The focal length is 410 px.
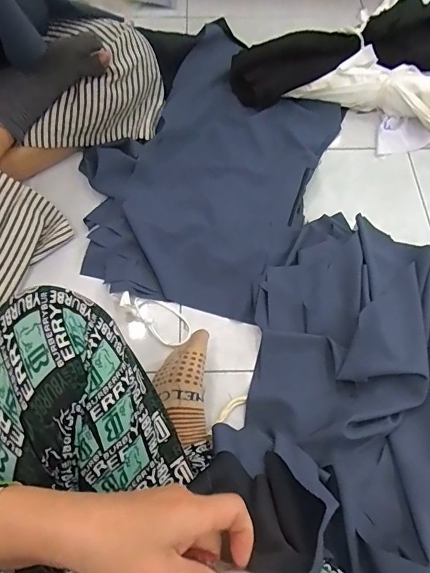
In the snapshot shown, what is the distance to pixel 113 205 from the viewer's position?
649 mm

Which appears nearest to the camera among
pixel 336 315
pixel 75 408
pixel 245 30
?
pixel 75 408

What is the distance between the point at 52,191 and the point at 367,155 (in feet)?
1.797

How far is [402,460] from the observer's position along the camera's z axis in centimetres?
46.9

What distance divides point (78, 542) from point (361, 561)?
33.1 cm

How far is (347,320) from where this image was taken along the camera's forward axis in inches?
21.62

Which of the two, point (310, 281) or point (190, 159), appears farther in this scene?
point (190, 159)

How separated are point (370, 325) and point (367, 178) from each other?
0.297 m

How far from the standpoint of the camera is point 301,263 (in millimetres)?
603

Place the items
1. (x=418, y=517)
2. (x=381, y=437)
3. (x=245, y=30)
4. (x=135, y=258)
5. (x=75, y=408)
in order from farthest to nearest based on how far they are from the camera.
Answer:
(x=245, y=30) → (x=135, y=258) → (x=381, y=437) → (x=418, y=517) → (x=75, y=408)

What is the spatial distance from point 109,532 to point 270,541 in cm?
13.2

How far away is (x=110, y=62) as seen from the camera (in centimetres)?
63.5

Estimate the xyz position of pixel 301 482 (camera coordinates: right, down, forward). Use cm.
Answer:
(9.3, 21.2, 44.6)

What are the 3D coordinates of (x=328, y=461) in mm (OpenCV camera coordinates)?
(132, 205, 480)

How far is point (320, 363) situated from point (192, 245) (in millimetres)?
251

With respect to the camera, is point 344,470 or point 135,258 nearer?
point 344,470

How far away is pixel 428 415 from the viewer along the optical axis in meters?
0.479

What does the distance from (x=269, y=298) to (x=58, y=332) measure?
1.004 ft

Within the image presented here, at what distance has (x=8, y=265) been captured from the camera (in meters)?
0.594

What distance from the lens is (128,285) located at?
1.921 ft

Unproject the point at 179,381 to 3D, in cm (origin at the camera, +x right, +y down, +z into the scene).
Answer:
(-4.1, 11.1, 48.1)

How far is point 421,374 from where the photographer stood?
493 millimetres

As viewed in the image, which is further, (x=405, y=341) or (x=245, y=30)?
(x=245, y=30)
